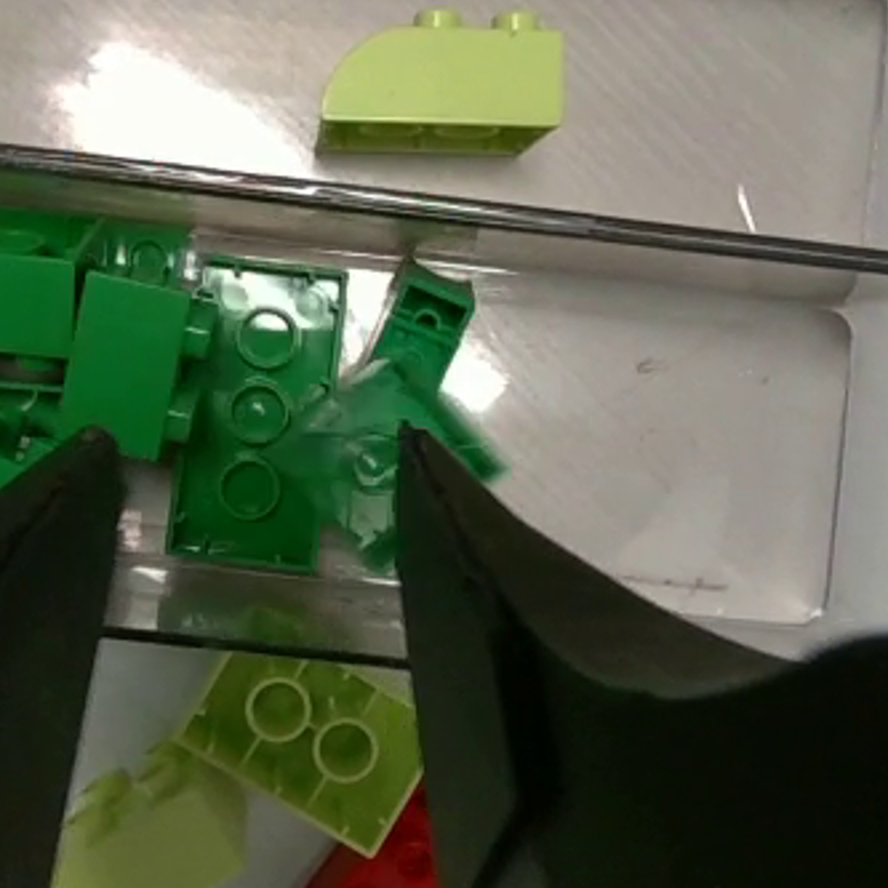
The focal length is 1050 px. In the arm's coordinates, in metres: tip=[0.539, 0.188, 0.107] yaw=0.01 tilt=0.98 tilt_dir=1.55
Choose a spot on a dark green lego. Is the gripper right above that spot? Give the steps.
Dark green lego: pixel (273, 361)
Where the gripper would land: (256, 444)
Offset right in the image ≈ 0.003 m
Offset up in the image ≈ 0.018 m
Image right, in the arm's axes = (cos(yaw), sin(yaw)) = (cos(0.01), sin(0.01)) = (1.000, 0.010)
Image up, in the arm's axes = (-sin(yaw), cos(yaw)) = (-0.010, 1.000)
Move = offset right × image right + offset up × image up = 0.003 × (1.000, 0.010) + 0.018 × (-0.010, 1.000) = (0.003, 0.018) m
New position = tip + move = (0.539, 0.188) + (0.003, 0.018) = (0.542, 0.206) m
Length of the move = √(0.003² + 0.018²) = 0.018 m
Lined up (within 0.02 m)? 0.018 < 0.02, so yes
